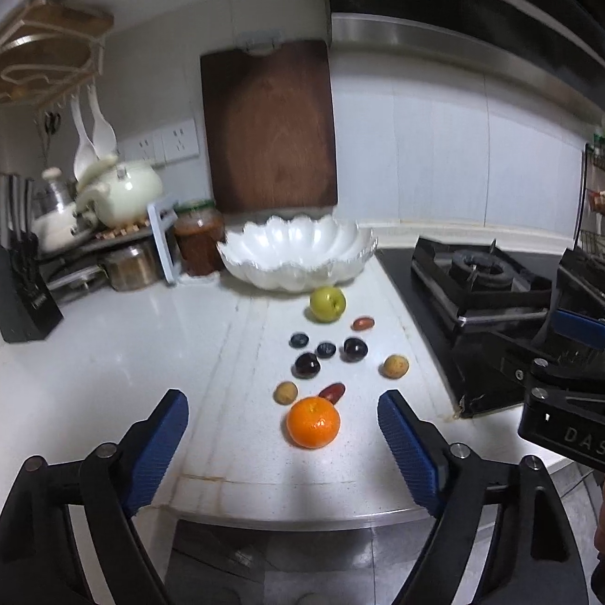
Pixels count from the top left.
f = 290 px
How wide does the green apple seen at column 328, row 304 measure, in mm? Around 49 millimetres.
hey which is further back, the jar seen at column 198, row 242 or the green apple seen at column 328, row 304 The jar.
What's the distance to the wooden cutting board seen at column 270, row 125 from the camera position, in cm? Around 48.9 centimetres.
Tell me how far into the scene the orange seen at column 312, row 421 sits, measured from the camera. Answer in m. Around 0.216 metres.
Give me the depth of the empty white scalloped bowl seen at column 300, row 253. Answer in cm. Around 58.9 centimetres.
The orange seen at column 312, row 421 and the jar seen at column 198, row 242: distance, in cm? Around 40.4 centimetres.
